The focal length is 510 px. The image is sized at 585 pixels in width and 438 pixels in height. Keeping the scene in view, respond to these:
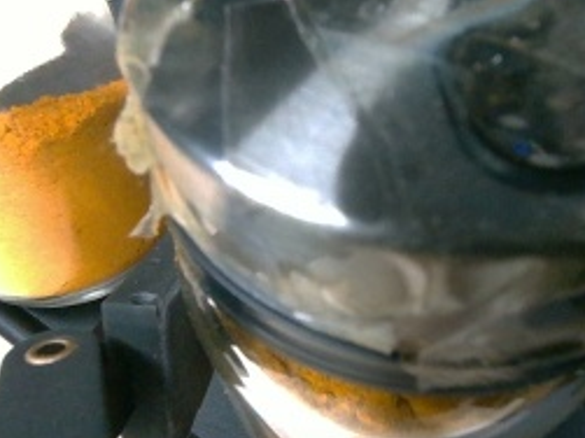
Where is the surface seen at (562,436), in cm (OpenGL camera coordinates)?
(5.3, -4.3, -9.5)

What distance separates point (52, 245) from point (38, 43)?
4.6cm

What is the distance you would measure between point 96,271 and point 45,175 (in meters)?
0.032

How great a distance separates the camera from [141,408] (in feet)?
0.245

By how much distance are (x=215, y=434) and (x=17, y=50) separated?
3.29 inches

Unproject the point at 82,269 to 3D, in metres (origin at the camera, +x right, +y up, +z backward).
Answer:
(-0.052, -0.012, -0.131)

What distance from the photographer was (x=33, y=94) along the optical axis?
0.344 feet

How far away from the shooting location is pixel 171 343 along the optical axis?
0.243ft

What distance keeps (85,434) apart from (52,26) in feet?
0.266

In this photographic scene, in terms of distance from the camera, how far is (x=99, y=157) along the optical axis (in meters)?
0.116

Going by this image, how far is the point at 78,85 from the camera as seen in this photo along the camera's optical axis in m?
0.109

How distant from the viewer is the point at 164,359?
7.3 cm

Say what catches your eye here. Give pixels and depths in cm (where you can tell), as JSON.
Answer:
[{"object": "orange-powder jar", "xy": [17, 196], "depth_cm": 11.3}, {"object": "spice jar", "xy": [448, 203]}]

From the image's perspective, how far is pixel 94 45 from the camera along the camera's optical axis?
0.111 meters

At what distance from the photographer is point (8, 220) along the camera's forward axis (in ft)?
0.379
